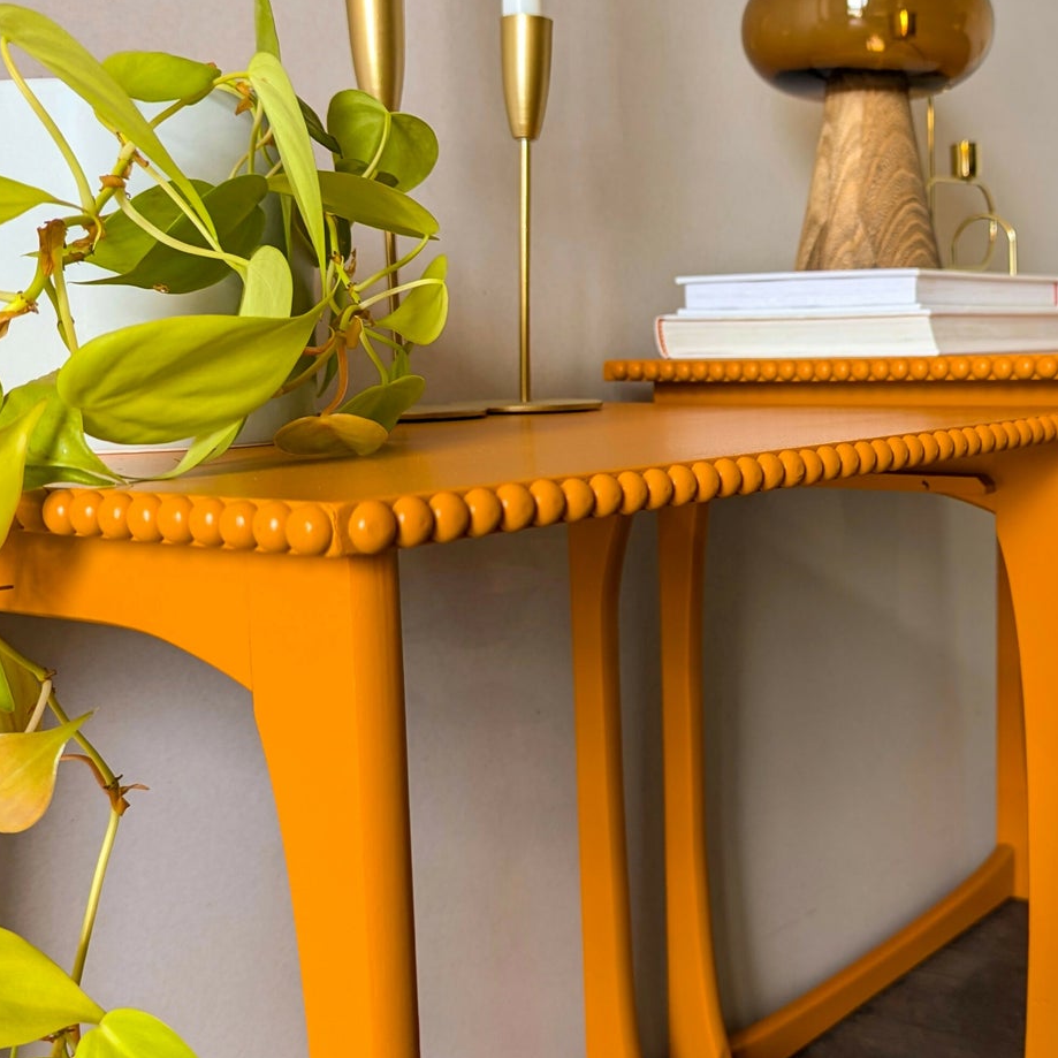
Tell me the distance from the camera to the amber glass vessel.
Answer:
Around 1312 mm.
What is the depth value of the white ceramic planter at (38, 162)?
Answer:
Around 826 mm.
Find the distance between the small brass candleholder at (385, 88) and the camera.
Answer:
Around 1039 mm.
What's the length of the vector from the amber glass vessel at (866, 13) to the orange tabletop at (534, 470)?
Answer:
Around 639 mm.
Range to the orange tabletop at (534, 470)?
Answer:
Around 779 mm.
